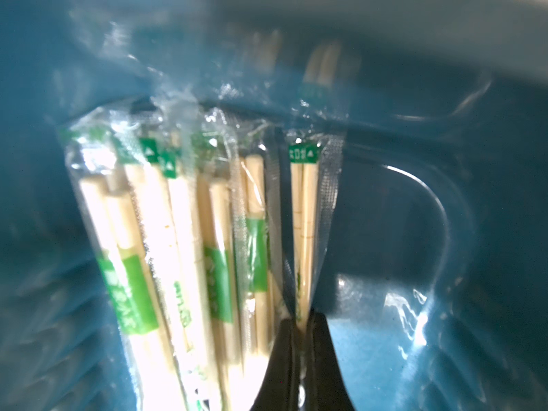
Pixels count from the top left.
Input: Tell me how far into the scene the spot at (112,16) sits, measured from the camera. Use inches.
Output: The spot at (112,16) sits about 2.6 inches away.
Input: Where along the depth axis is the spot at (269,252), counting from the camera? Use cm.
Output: It's about 9.5 centimetres away.
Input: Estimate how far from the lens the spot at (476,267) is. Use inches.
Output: Depth: 3.1 inches.
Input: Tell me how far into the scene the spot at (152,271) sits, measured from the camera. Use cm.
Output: About 9.8 centimetres from the camera.
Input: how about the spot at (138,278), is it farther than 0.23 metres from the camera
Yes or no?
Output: No
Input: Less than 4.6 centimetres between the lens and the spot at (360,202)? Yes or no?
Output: No
